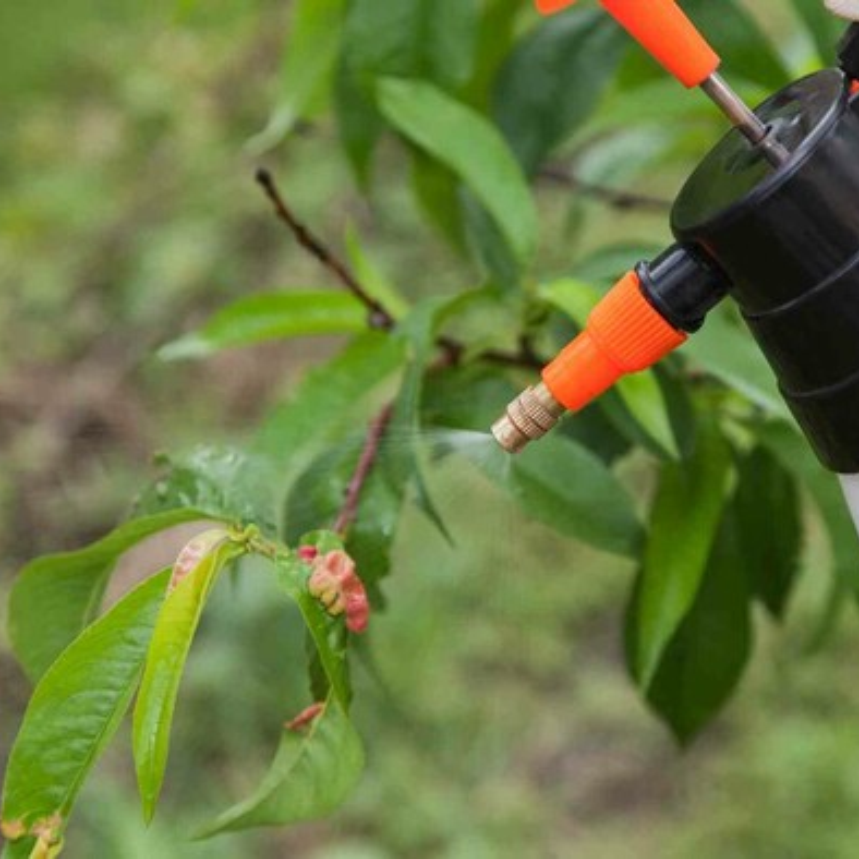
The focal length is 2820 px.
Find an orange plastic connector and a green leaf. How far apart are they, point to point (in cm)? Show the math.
Orange plastic connector: pixel (611, 345), depth: about 65.2 cm
Green leaf: pixel (171, 668), depth: about 62.8 cm
Difference across the image: about 12.2 cm
Depth difference = 65.2 - 62.8 = 2.4 cm
Straight-line distance = sqrt(difference across the image^2 + depth difference^2) = sqrt(12.2^2 + 2.4^2) = 12.4 cm
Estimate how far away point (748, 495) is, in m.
0.958
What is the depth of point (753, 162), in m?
0.629
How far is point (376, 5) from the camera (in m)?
0.879
